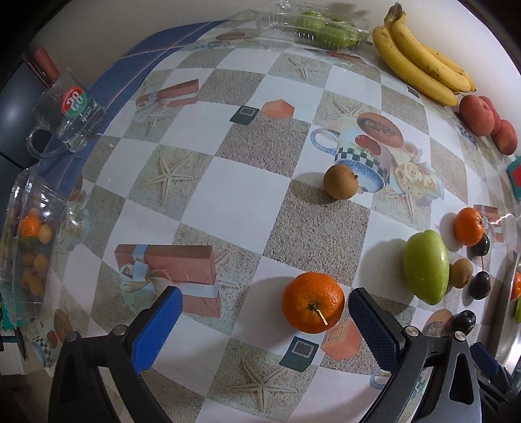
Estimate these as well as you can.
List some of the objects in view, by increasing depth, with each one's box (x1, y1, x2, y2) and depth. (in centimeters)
1. green apple: [402, 229, 449, 305], 9.5 cm
2. brown longan: [323, 164, 359, 199], 12.1 cm

